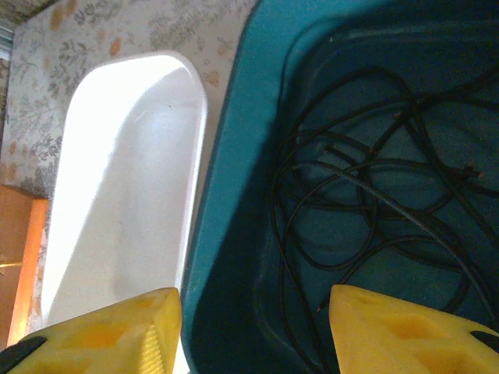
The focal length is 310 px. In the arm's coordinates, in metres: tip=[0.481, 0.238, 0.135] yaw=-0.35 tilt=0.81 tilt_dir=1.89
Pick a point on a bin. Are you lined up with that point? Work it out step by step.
Bin: at (235, 195)
Where the gripper would land if lowered straight down: (351, 268)
Error right in the image: about -0.056 m
Error up in the image: about 0.046 m
Image right, in the arm's axes = (cos(yaw), sin(yaw)) = (cos(-0.35), sin(-0.35)) = (0.939, -0.343)
Image up, in the arm's axes = (-sin(yaw), cos(yaw)) = (0.343, 0.939)
Move = error right * image right + error up * image up = -0.056 * (0.939, -0.343) + 0.046 * (0.343, 0.939) = (-0.037, 0.062) m
Target = tip + move = (0.481, 0.238) + (-0.037, 0.062) = (0.444, 0.300) m
Distance to move = sqrt((-0.037)^2 + 0.062^2) = 0.072 m
Lined up (within 0.02 m)? 0.072 >= 0.02, so no
